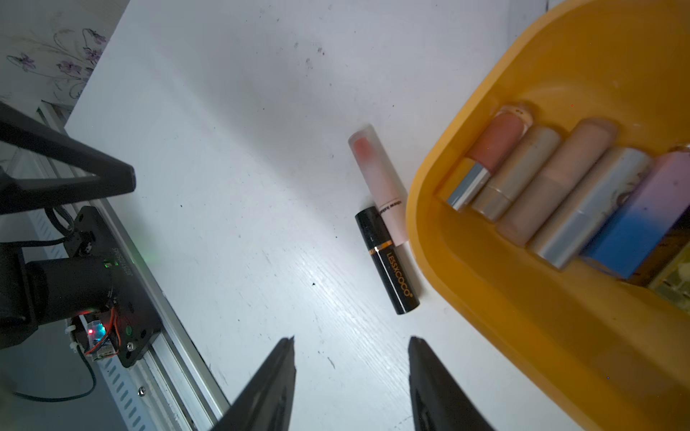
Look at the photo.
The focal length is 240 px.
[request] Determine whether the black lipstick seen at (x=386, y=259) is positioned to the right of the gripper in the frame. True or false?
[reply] true
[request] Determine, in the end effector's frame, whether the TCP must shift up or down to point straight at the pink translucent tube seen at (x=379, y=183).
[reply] up
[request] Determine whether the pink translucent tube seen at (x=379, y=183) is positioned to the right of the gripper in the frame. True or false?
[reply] true
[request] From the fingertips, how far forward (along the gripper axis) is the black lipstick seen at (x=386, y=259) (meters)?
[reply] 0.088 meters
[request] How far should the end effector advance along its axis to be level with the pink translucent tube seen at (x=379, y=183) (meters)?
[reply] 0.118 meters
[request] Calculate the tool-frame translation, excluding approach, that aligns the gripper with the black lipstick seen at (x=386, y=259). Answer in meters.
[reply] right by 0.028 meters, down by 0.023 meters
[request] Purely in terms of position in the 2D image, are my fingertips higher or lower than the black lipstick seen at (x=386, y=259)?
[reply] lower
